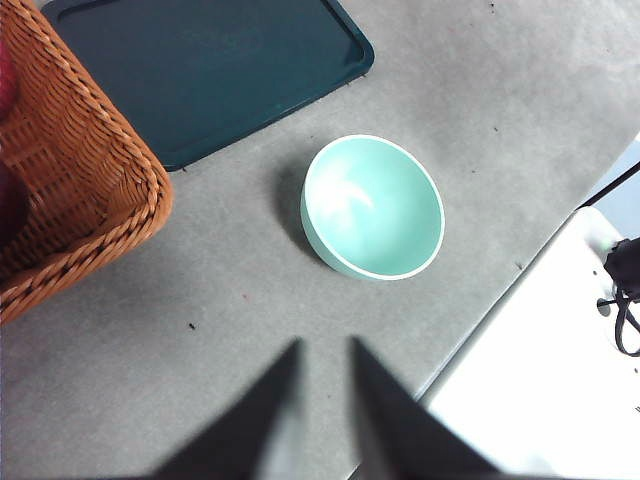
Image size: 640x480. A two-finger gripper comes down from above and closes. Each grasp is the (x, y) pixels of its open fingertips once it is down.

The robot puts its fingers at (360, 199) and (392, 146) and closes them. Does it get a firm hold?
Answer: Yes

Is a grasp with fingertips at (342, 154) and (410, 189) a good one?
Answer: No

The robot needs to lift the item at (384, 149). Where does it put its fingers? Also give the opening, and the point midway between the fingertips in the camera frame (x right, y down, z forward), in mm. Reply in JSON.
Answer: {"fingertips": [[369, 216], [431, 274]], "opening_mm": 71, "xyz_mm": [61, 4, 377]}

